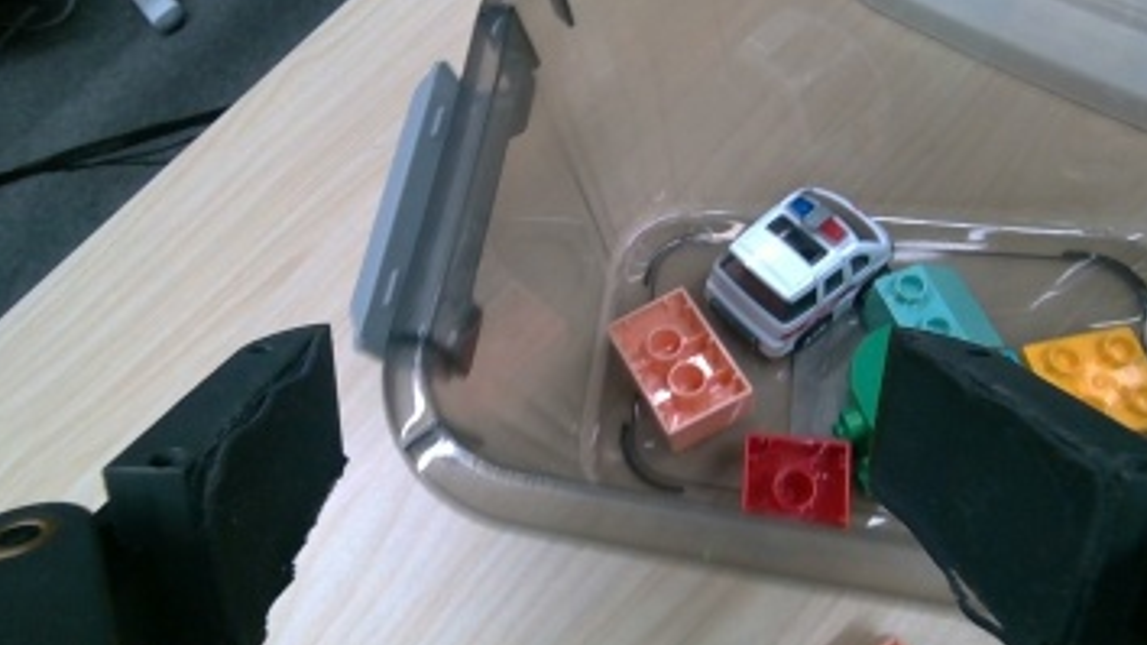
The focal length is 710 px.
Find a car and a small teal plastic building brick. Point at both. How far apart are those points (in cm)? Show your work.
Car: pixel (795, 270), depth ≈ 22.7 cm
Small teal plastic building brick: pixel (918, 299), depth ≈ 22.3 cm
Offset across the image ≈ 3.9 cm
Depth offset = 22.7 − 22.3 = 0.4 cm
Total distance = √(offset across the image² + depth offset²) = √(3.9² + 0.4²) = 3.9 cm
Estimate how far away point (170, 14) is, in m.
1.43
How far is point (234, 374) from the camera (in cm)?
8.0
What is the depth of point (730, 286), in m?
0.24
